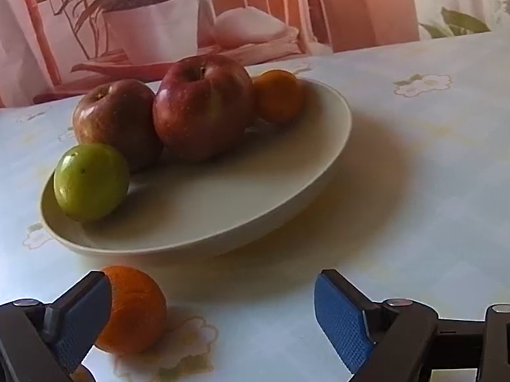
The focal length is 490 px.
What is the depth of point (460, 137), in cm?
25.9
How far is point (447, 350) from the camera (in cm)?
8.2
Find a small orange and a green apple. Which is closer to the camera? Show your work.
Small orange: pixel (135, 324), depth ~ 18.3 cm
Green apple: pixel (92, 172), depth ~ 26.9 cm
Comparison: 18.3 < 26.9
Closer to the camera: small orange
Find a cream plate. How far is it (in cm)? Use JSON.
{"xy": [182, 211], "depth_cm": 27.3}
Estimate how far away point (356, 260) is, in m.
0.20
